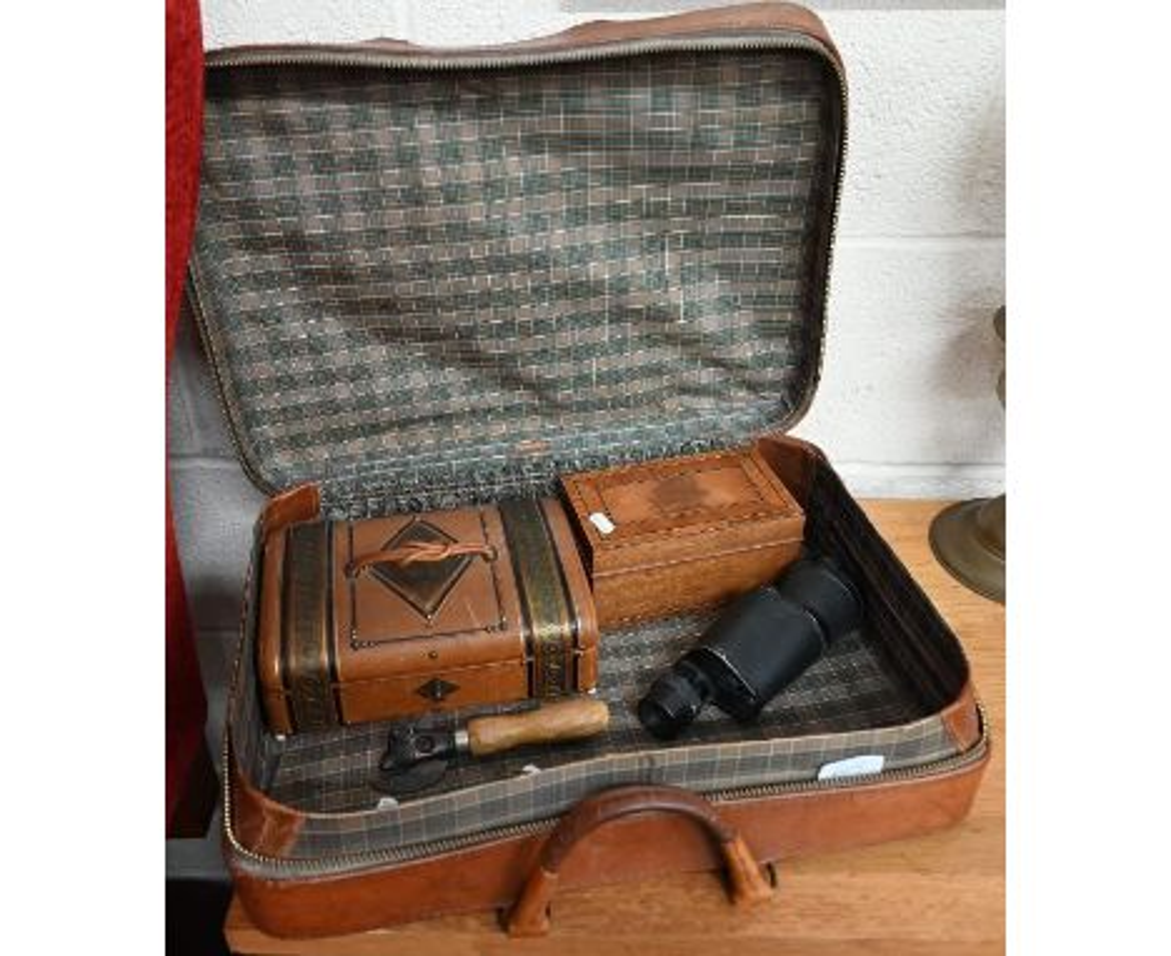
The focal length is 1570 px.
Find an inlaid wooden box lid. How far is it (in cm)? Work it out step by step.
Position in the image: (681, 531)
Edge pixels: (584, 546), (801, 514)
Size in the image = √((801 − 584)² + (546 − 514)²) = 219 px
Physical size ≈ 15.8 cm
Depth = focal length × physical size ÷ size in the image = 1570 × 15.8 ÷ 219 = 113.3 cm
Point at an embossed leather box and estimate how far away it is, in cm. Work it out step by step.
Position in the image: (421, 614)
Edge pixels: (258, 636), (589, 591)
Size in the image = √((589 − 258)² + (636 − 591)²) = 334 px
Physical size ≈ 22.3 cm
Depth = focal length × physical size ÷ size in the image = 1570 × 22.3 ÷ 334 = 104.8 cm
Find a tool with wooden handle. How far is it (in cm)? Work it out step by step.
Position in the image: (481, 739)
Edge pixels: (379, 767), (606, 709)
Size in the image = √((606 − 379)² + (767 − 709)²) = 234 px
Physical size ≈ 15.4 cm
Depth = focal length × physical size ÷ size in the image = 1570 × 15.4 ÷ 234 = 103.3 cm
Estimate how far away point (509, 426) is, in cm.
117.6
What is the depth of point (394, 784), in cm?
102.4
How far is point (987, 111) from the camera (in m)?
1.128
